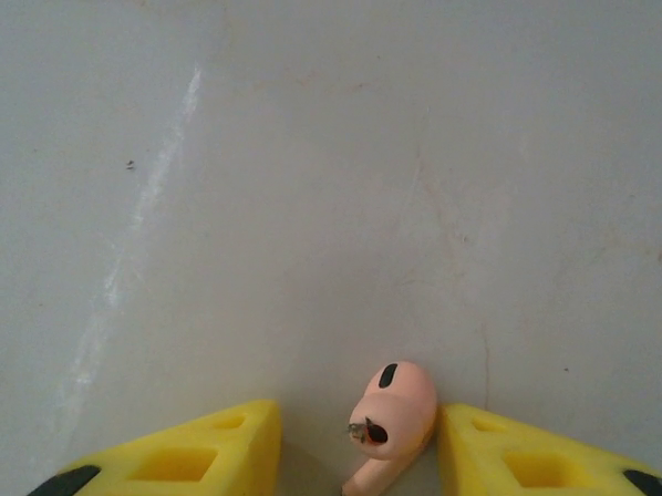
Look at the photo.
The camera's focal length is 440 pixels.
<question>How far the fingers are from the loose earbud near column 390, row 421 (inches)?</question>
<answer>0.6 in.</answer>
